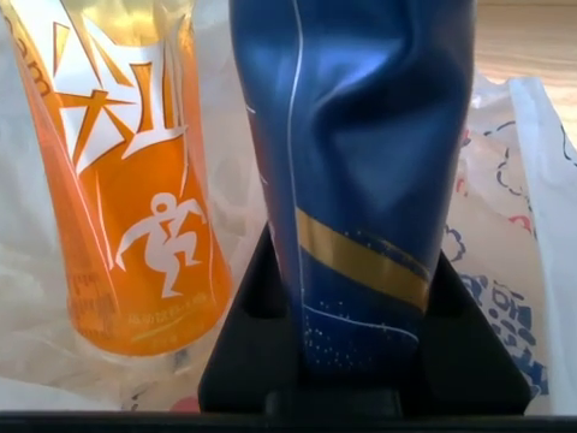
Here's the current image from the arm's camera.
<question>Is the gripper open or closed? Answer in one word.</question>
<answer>Closed</answer>
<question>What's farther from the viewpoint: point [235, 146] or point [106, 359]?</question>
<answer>point [235, 146]</answer>
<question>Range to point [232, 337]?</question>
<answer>7.6 cm</answer>
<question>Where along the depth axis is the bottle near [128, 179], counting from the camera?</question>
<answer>12.6 cm</answer>
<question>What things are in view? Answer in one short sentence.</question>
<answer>There is an orange drink container, a shiny blue package with a gold stripe, a black gripper, and whitish printed wrapping on a wooden surface.</answer>
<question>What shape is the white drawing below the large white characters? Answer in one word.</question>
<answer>Person</answer>
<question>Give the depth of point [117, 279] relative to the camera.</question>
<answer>13.7 cm</answer>
